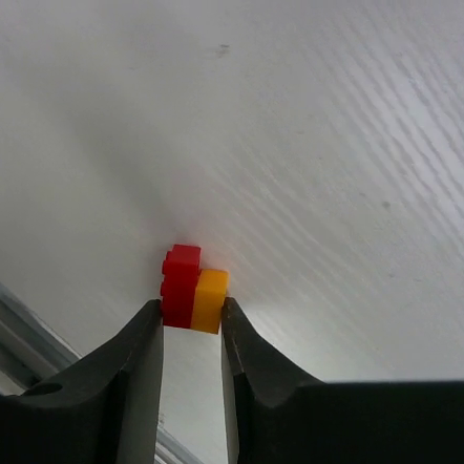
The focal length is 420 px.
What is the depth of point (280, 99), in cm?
12.6
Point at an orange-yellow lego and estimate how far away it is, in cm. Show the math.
Pixel: (213, 280)
Endpoints: (203, 331), (215, 269)
Span in pixels = √((215 - 203)² + (331 - 269)²) = 63 px
Actual span ≈ 2.2 cm
Depth = focal length · actual span / span in pixels = 420 · 2.2 / 63 = 14.7 cm
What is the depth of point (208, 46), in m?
0.122
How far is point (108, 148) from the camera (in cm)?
13.5
